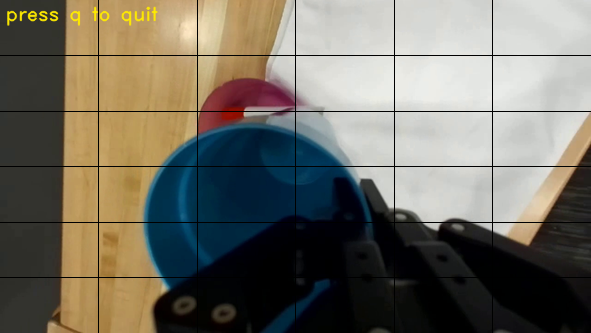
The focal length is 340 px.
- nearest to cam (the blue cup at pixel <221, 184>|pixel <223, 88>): blue cup at pixel <221, 184>
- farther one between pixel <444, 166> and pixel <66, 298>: pixel <66, 298>
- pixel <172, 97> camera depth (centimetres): 40.7
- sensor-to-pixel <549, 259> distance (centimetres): 10.4
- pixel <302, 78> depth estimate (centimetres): 36.8
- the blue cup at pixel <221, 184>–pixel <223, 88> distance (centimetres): 18.0
